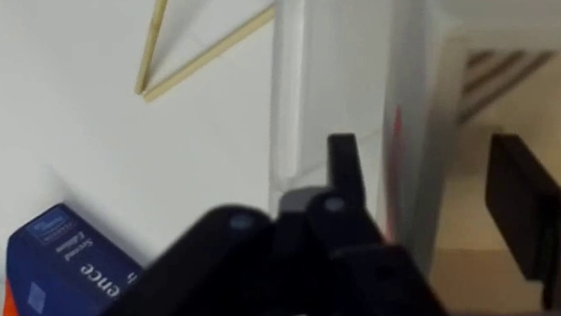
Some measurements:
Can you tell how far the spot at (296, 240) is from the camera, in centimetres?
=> about 12.4 cm
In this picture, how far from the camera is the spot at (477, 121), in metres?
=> about 0.177 m
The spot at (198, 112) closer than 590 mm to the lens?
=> yes
